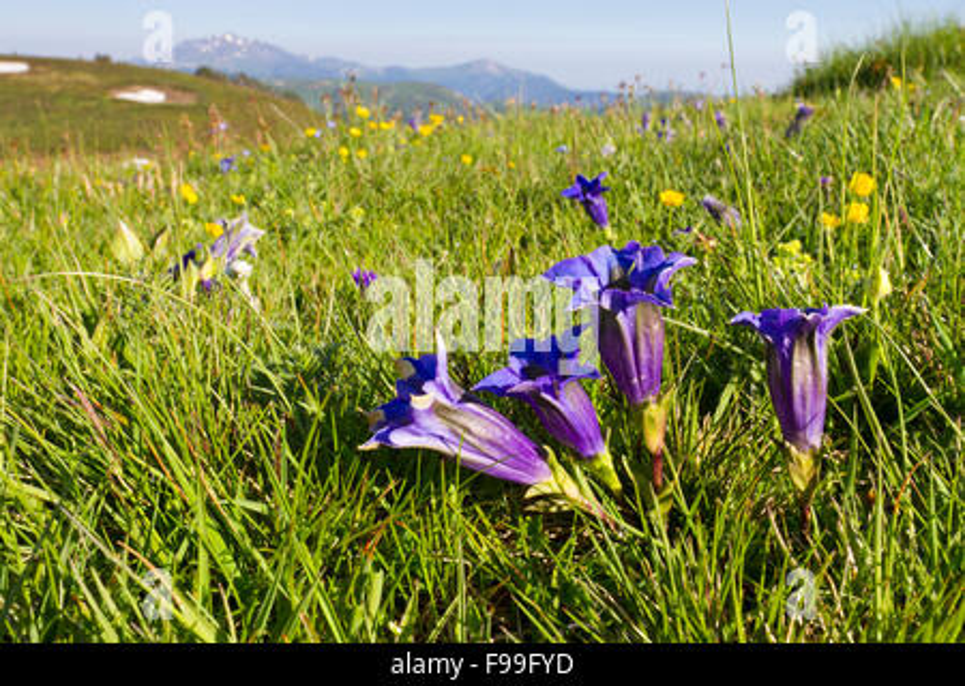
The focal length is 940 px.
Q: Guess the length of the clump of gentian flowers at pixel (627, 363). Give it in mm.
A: 155 millimetres
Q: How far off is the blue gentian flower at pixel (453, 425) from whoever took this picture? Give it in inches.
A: 11.5 inches
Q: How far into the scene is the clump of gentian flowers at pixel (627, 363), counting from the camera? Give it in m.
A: 0.301 metres
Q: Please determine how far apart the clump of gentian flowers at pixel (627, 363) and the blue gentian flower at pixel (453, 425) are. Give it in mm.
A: 59 millimetres
